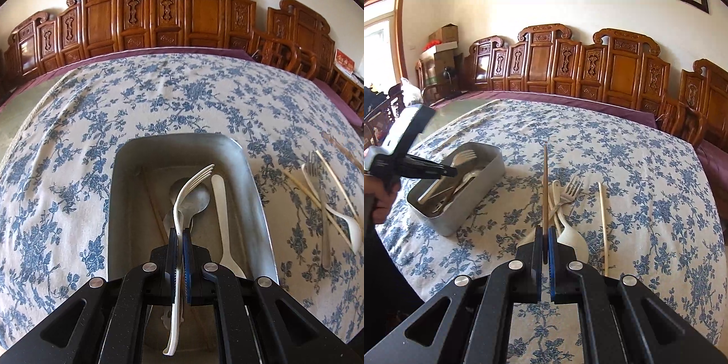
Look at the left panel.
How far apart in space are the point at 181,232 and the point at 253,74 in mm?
497

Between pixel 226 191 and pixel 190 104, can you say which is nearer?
pixel 226 191

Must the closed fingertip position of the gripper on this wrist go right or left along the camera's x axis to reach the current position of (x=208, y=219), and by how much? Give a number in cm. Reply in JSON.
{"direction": "right", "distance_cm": 2.9}

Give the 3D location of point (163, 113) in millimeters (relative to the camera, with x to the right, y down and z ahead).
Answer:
(-30, -114, 269)

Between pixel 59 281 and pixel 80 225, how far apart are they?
73 mm

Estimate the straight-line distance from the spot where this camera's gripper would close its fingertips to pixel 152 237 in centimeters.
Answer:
4.8

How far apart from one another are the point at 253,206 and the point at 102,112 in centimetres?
28.6

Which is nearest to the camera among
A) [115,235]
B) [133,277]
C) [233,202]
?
[133,277]

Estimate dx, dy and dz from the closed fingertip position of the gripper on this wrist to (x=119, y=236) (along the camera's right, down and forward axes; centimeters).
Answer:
(-5.2, 0.5, 0.6)

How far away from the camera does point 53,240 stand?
0.154 meters

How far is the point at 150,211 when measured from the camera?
0.179m

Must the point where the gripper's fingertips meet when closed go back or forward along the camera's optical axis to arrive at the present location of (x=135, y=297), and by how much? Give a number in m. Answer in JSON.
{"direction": "back", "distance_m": 0.073}

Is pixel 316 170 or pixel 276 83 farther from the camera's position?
pixel 276 83

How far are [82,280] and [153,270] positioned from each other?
123 mm

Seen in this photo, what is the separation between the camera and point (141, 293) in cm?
6.0

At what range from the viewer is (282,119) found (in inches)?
11.28

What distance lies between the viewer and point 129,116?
0.865ft

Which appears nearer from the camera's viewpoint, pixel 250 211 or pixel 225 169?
pixel 250 211

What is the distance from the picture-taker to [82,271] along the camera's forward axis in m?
0.140

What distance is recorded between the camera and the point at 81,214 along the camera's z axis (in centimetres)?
17.4

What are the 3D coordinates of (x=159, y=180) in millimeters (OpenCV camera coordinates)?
(-26, -1, 197)

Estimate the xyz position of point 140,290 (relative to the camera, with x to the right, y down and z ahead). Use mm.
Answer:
(-18, 45, 60)

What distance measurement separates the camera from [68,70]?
2.478ft

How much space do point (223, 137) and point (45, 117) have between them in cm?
38.9

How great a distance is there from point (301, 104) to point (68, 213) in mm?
544

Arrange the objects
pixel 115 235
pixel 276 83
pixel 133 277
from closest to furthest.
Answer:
1. pixel 133 277
2. pixel 115 235
3. pixel 276 83

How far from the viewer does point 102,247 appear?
0.511ft
